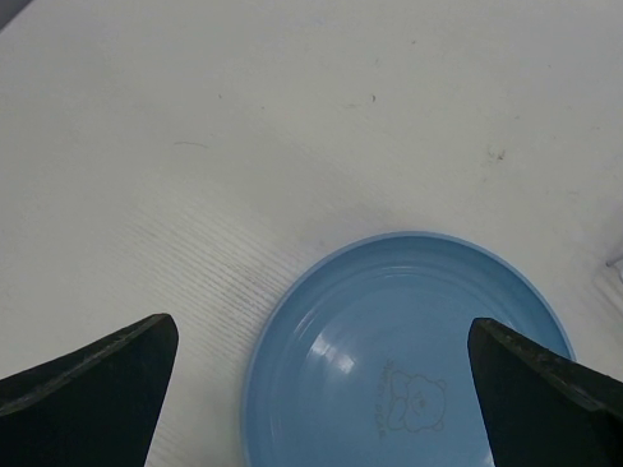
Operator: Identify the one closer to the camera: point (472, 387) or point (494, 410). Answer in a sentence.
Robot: That's point (494, 410).
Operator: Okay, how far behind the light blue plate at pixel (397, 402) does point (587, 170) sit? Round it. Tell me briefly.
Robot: Just about 7 centimetres.
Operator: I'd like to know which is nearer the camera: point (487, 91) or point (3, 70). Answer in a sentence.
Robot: That's point (3, 70).
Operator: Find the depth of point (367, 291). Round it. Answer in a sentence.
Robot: Its depth is about 29 centimetres.
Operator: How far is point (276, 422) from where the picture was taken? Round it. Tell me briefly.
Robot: Close to 26 centimetres.
